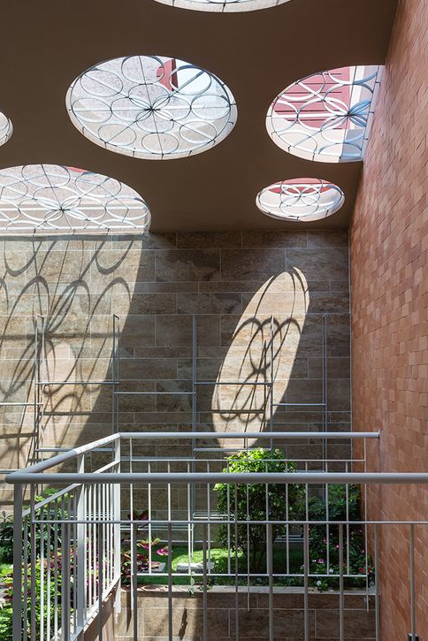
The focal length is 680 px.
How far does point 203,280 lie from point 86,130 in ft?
6.46

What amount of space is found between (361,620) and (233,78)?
13.1 feet

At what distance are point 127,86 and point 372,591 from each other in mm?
4195

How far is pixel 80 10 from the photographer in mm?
4366

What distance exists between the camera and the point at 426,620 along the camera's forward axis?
3077 mm

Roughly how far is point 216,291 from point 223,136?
5.83ft

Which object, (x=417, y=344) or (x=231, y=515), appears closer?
(x=417, y=344)

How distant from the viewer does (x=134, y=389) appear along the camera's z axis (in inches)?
273

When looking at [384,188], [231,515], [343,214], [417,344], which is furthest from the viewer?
[343,214]

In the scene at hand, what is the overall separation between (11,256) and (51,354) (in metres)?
1.11

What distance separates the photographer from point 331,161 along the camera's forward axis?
5875 millimetres

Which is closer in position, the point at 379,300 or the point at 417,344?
the point at 417,344

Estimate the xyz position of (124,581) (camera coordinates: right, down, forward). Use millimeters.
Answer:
(-718, 2082, 5274)

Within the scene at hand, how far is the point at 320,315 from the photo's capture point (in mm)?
6827

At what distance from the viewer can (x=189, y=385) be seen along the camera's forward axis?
6875 mm

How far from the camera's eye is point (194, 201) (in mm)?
6462

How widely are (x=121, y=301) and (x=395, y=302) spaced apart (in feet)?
11.6

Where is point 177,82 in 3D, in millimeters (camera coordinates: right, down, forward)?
(-271, -1771, 5232)

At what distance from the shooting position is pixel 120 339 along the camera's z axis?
22.9ft

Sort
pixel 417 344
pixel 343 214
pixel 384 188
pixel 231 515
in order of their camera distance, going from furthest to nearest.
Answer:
pixel 343 214
pixel 231 515
pixel 384 188
pixel 417 344

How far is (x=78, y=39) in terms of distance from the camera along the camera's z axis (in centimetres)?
460

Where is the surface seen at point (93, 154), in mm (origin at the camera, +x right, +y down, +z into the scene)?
(-1015, -1392, 5868)

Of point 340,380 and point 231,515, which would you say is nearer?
point 231,515
